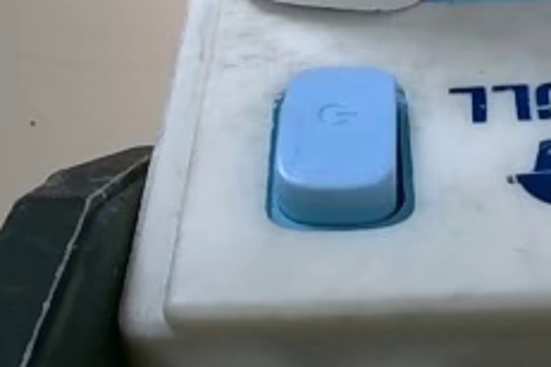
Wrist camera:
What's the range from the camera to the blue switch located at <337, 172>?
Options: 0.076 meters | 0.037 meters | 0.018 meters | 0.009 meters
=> 0.076 meters
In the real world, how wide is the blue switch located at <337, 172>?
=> 0.010 meters.
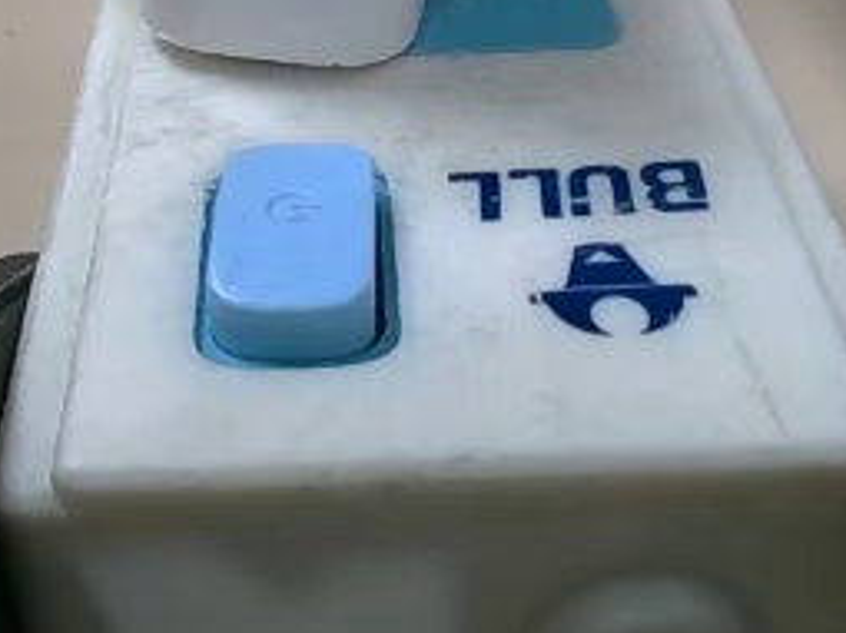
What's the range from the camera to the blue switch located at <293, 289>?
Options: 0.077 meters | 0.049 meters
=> 0.077 meters
